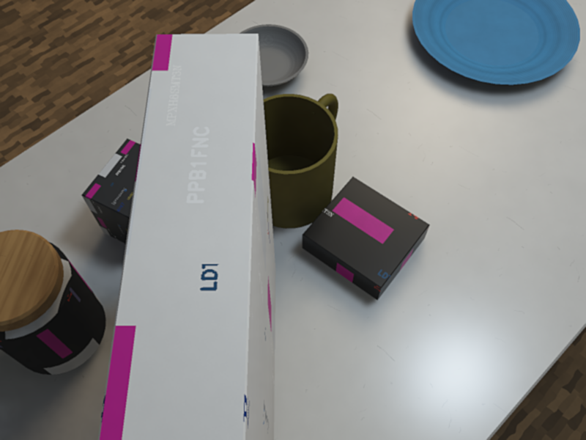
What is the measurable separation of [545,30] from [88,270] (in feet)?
1.830

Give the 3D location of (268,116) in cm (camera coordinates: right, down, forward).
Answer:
(-2.2, -9.4, 55.5)

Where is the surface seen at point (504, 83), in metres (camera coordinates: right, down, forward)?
(0.222, -0.143, 0.642)

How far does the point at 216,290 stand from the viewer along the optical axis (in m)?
0.241

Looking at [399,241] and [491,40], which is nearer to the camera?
[399,241]

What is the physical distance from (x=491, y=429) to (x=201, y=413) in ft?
1.140

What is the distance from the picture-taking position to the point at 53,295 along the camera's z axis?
429 mm

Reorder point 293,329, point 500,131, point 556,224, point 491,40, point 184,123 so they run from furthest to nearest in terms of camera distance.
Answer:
point 491,40 → point 500,131 → point 556,224 → point 293,329 → point 184,123

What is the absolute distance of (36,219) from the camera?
0.587 m

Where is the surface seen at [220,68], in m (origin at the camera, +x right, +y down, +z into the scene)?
(-0.035, -0.074, 0.297)

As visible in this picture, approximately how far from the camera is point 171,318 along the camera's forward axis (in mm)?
235

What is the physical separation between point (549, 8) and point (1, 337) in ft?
2.157

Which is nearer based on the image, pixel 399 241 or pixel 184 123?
pixel 184 123

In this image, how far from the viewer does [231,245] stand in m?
0.251

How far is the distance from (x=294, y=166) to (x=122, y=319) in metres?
0.392

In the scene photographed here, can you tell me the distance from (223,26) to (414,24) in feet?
0.717

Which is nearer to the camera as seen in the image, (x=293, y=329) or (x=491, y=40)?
(x=293, y=329)

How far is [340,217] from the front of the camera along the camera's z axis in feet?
1.815

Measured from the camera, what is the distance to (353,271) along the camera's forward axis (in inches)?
20.95

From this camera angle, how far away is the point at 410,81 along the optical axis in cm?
66.9

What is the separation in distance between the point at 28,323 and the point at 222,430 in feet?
0.861

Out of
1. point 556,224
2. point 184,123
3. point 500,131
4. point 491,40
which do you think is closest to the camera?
point 184,123

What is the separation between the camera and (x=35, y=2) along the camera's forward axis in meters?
1.654
